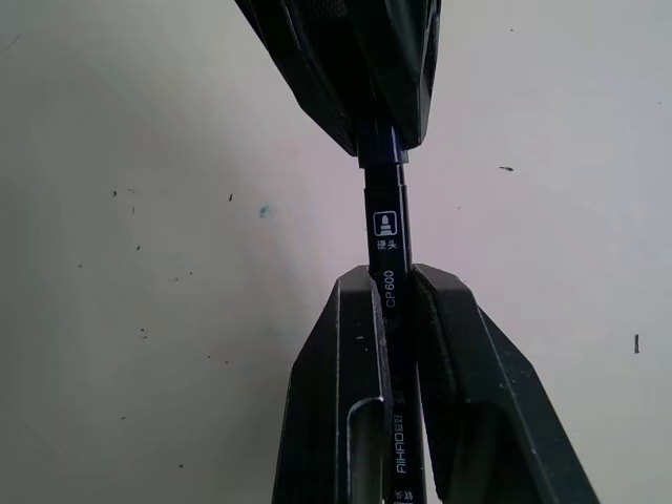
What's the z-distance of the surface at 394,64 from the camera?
approximately 7.6 cm
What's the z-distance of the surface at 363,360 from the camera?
approximately 6.4 cm
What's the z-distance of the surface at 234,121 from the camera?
approximately 14.8 cm
